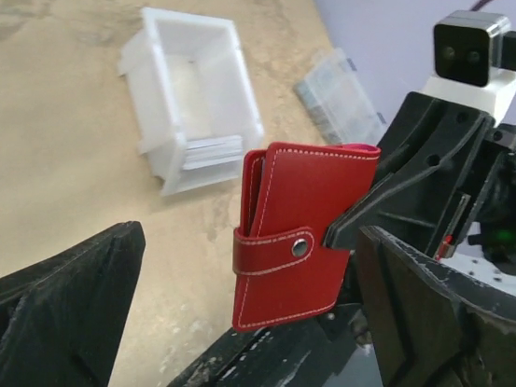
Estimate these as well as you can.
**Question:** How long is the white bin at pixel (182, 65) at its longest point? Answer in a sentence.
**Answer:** End to end, the white bin at pixel (182, 65) spans about 186 millimetres.

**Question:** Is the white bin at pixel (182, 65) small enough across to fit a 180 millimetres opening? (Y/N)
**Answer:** Y

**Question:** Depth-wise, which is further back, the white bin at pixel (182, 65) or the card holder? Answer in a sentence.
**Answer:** Between the white bin at pixel (182, 65) and the card holder, the more distant from the lens is the white bin.

